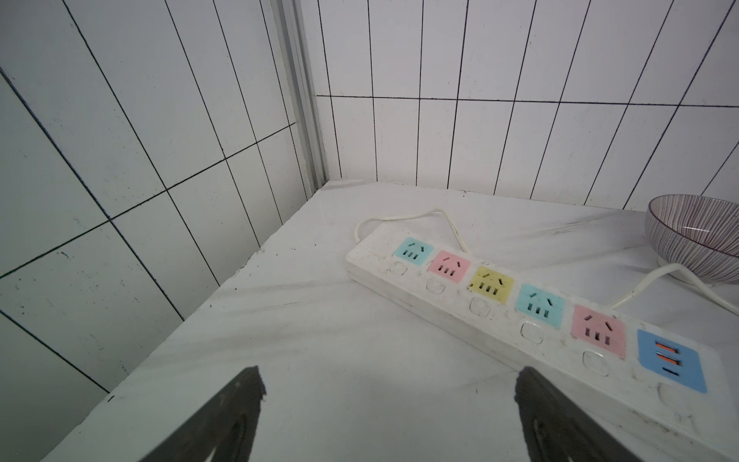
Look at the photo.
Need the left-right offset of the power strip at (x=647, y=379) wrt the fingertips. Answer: 0.177 meters right, more or less.
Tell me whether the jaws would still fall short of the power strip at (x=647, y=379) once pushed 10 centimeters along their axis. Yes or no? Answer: No
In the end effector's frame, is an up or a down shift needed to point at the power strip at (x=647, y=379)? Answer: You'd move down.
